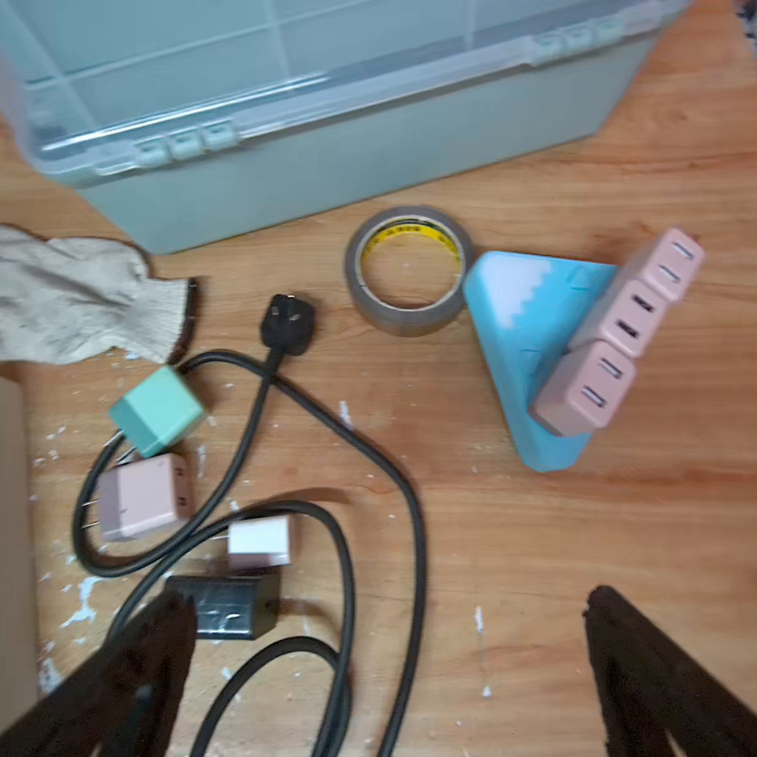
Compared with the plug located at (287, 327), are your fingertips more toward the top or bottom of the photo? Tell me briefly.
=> The fingertips are nearer the bottom of the photo than the plug located at (287, 327).
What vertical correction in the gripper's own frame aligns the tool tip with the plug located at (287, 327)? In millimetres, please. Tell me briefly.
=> The gripper should go 21 mm down.
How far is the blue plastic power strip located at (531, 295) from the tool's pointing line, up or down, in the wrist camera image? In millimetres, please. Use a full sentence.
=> Aligning the fingers with the blue plastic power strip located at (531, 295), as seen in the wrist camera, takes a vertical move of 5 mm up.
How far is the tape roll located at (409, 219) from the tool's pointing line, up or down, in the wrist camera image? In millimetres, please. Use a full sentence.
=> Aligning the fingers with the tape roll located at (409, 219), as seen in the wrist camera, takes a vertical move of 38 mm up.
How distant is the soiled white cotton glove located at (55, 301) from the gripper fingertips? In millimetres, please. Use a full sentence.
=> The gap from the gripper tips to the soiled white cotton glove located at (55, 301) is around 343 mm.
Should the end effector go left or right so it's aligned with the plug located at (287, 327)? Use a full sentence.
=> In this image, the plug located at (287, 327) sits on the gripper's left.
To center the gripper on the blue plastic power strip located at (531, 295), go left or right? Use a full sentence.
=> Compared with the jaws, the blue plastic power strip located at (531, 295) is off to the right.
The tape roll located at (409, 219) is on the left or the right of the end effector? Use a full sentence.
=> For alignment with the tape roll located at (409, 219), the direction of travel is right.
